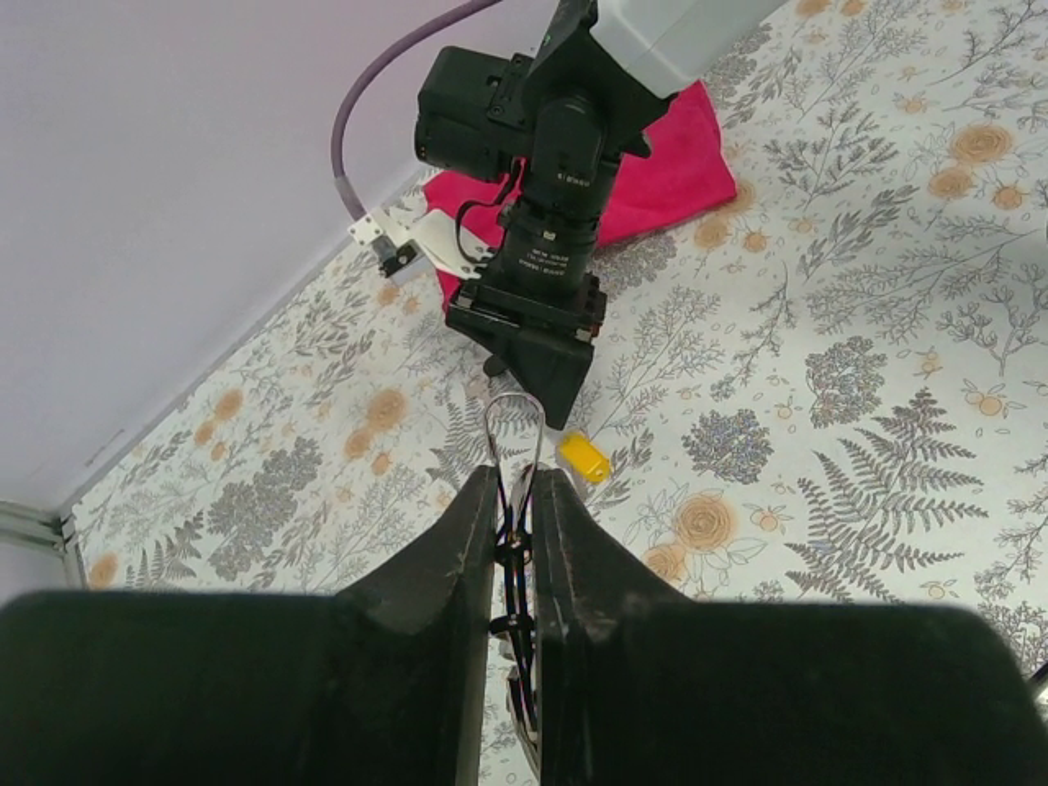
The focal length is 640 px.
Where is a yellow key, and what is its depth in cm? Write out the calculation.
Position in the image: (580, 454)
Endpoints: (565, 438), (607, 479)
Size in pixels = sqrt((607 - 565)^2 + (479 - 438)^2) = 59 px
True size ≈ 4.7 cm
Distance from the camera = focal length * true size / size in pixels = 640 * 4.7 / 59 = 51.0 cm
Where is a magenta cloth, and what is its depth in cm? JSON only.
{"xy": [664, 189], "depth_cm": 56.6}
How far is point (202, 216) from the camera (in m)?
0.663
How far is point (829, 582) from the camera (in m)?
0.393
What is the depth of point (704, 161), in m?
0.558
